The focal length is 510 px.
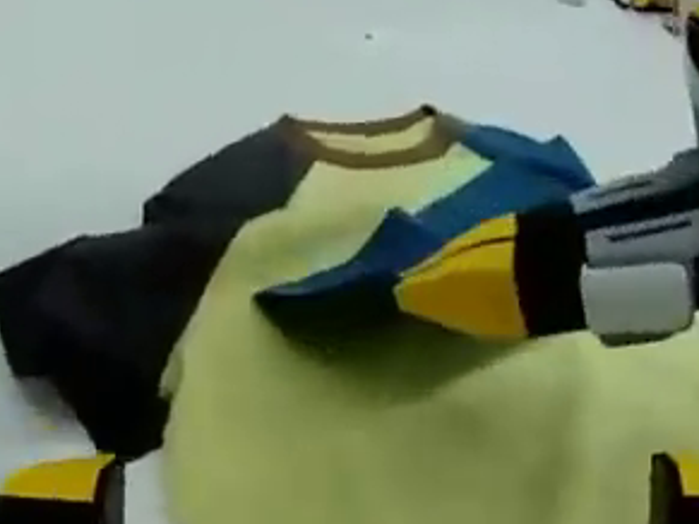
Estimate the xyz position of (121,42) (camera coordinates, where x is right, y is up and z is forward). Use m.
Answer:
(-0.209, 0.195, 0.398)

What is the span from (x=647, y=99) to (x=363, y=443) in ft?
2.13

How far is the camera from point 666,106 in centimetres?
61.2

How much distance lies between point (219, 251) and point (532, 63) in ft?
1.61

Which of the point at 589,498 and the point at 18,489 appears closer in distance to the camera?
the point at 18,489

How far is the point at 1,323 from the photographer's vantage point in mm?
186

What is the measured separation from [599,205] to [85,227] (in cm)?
25.1

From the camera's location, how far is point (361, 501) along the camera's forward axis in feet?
0.62

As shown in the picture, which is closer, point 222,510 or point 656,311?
point 656,311

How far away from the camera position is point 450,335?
25.4cm

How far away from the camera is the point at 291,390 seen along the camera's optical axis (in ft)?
0.71

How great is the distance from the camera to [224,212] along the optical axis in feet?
0.84

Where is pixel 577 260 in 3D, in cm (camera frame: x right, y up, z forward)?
(6.9, 0.0, 14.3)

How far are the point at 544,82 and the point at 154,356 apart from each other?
509mm

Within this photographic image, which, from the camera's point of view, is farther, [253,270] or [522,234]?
[253,270]

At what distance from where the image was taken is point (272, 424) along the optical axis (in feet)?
0.67

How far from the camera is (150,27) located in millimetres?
425
